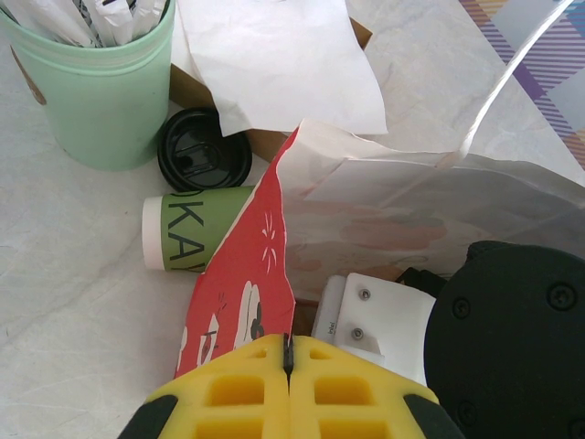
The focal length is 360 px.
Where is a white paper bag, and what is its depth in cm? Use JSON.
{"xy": [274, 64], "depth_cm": 39.3}
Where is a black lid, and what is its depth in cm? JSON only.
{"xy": [203, 161], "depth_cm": 35.5}
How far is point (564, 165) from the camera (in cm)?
57.7
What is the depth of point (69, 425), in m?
0.27
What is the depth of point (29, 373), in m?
0.27
